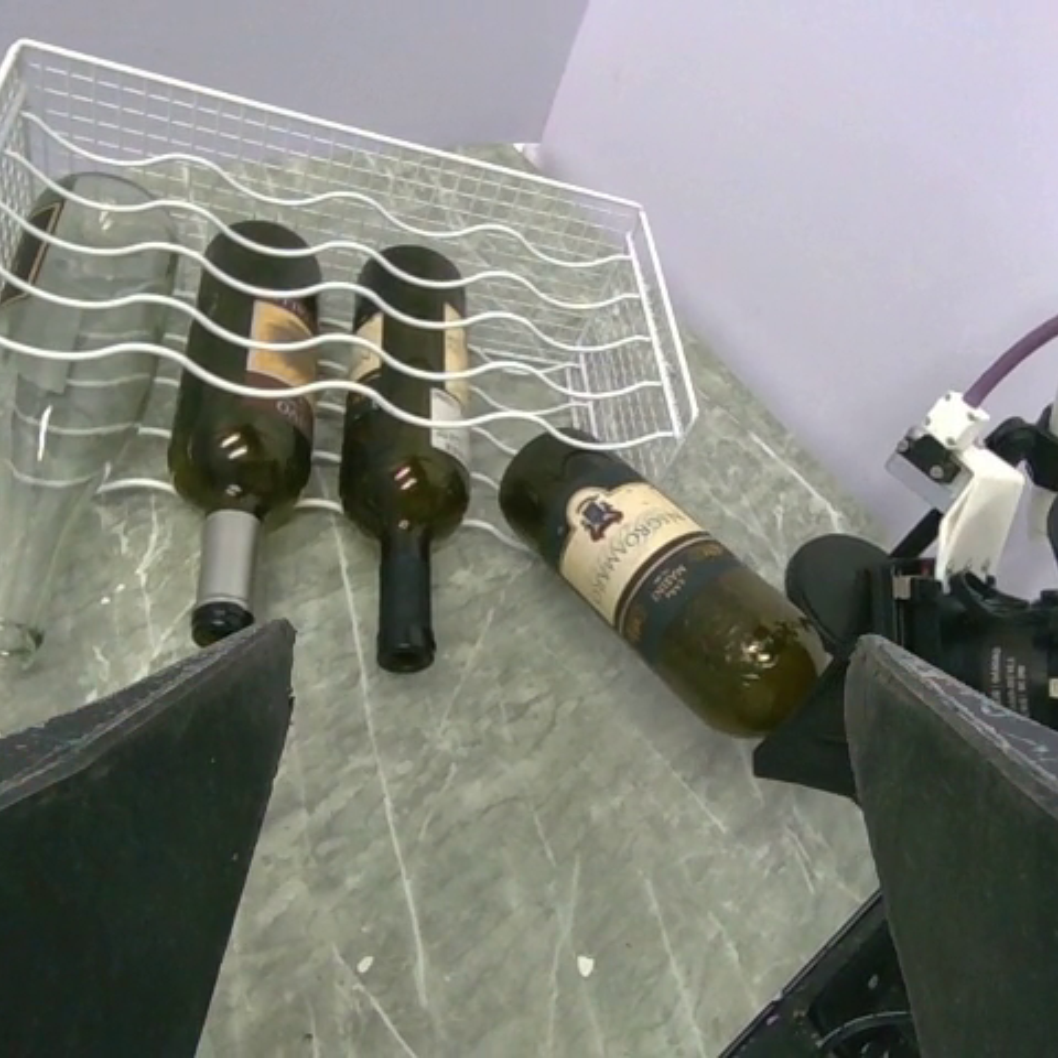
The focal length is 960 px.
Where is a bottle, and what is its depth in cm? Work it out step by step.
Location: (655, 574)
Edge pixels: (612, 626), (707, 531)
Span in the image = sqrt((707 - 612)^2 + (626 - 531)^2) = 134 px
Real span: about 6.8 cm
Depth = focal length * real span / span in the image = 960 * 6.8 / 134 = 48.7 cm
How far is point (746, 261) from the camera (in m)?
0.83
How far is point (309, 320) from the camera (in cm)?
56.7
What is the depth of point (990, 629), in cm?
37.6
